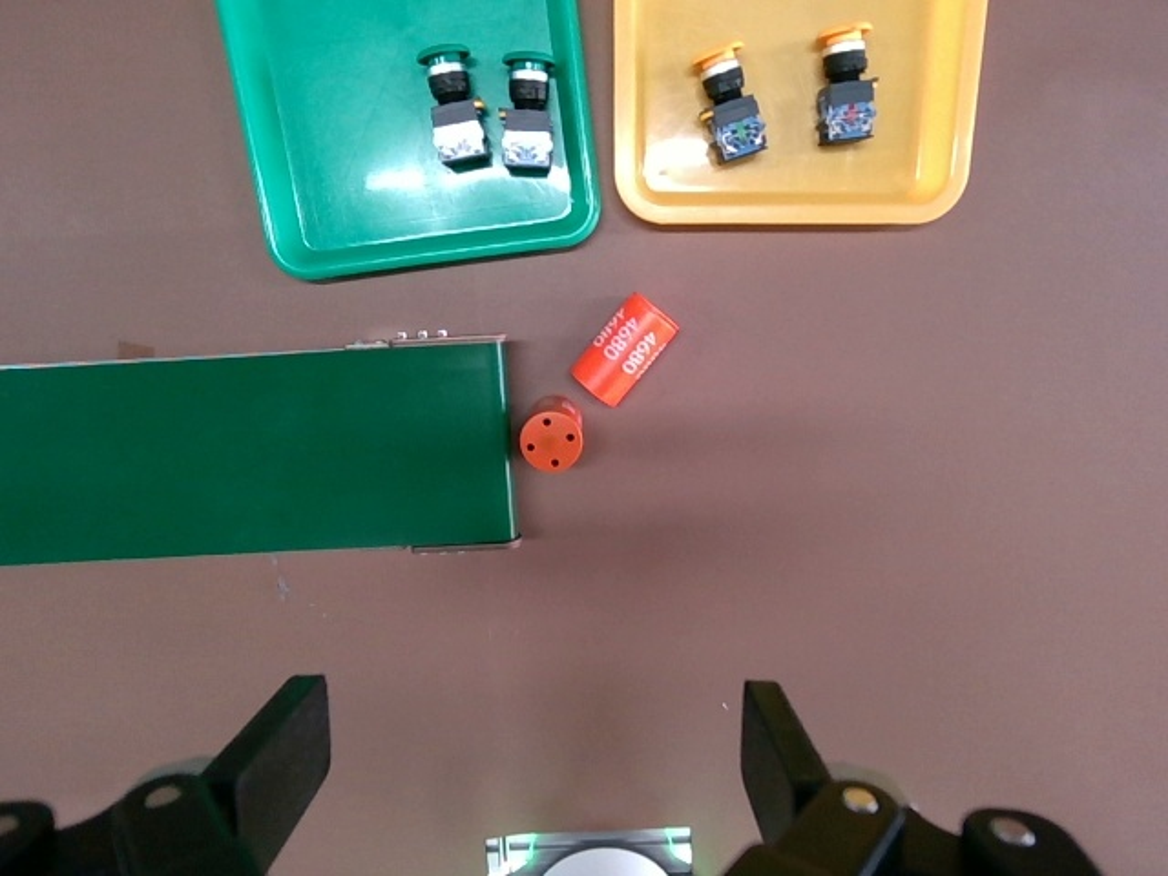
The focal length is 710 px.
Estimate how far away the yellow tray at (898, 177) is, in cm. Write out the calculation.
True size ≈ 26.5 cm
Edges: (615, 112), (975, 112)
Size in the image = 975 - 615 = 360 px
Depth = focal length · true size / size in the image = 710 · 26.5 / 360 = 52.3 cm
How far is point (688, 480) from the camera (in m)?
0.600
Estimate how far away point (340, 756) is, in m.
0.653
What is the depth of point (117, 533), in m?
0.525
